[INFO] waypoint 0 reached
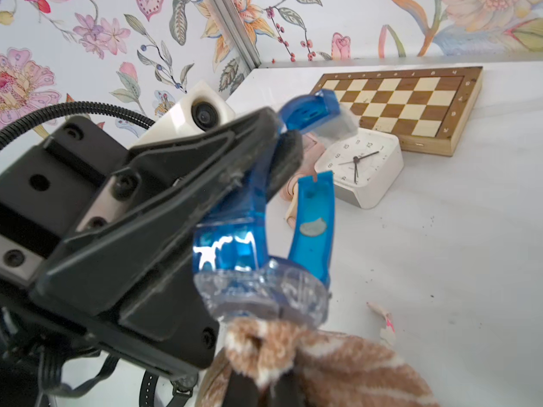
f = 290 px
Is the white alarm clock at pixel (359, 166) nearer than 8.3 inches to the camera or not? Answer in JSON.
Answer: {"result": false}
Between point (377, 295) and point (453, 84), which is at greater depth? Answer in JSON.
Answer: {"result": "point (453, 84)"}
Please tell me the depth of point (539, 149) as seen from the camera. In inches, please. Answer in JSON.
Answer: {"result_in": 12.5}
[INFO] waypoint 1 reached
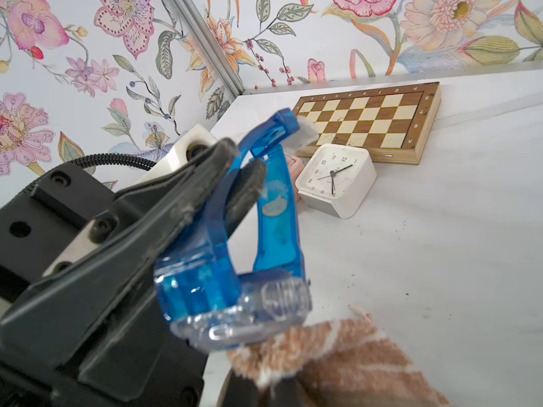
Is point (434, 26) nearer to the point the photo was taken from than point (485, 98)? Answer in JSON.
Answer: {"result": false}
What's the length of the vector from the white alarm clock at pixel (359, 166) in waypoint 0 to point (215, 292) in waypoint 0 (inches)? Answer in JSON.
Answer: {"result_in": 12.5}
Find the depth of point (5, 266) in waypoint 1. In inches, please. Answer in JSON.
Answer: {"result_in": 3.7}
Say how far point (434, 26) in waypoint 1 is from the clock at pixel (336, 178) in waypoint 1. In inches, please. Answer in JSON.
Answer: {"result_in": 11.5}
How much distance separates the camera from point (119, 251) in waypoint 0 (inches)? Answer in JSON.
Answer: {"result_in": 3.2}
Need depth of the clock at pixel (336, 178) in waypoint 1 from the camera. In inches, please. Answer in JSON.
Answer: {"result_in": 15.3}
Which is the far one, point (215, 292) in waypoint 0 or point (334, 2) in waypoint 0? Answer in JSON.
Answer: {"result": "point (334, 2) in waypoint 0"}
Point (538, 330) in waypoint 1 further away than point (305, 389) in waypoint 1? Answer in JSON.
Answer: {"result": true}
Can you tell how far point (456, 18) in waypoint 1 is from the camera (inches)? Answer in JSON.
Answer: {"result_in": 17.1}
